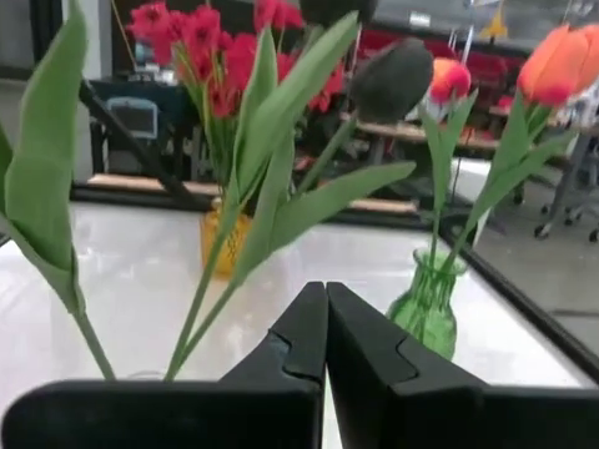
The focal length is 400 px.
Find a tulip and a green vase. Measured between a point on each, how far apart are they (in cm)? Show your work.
Tulip: pixel (391, 81), depth ≈ 20.2 cm
Green vase: pixel (421, 312), depth ≈ 38.5 cm
Difference in the image plane ≈ 17.3 cm
Depth difference = 38.5 - 20.2 = 18.3 cm
Distance = √(difference in the image plane² + depth difference²) = √(17.3² + 18.3²) = 25.2 cm
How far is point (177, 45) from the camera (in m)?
0.364
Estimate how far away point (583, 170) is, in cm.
375.0
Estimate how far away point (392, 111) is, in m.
0.209
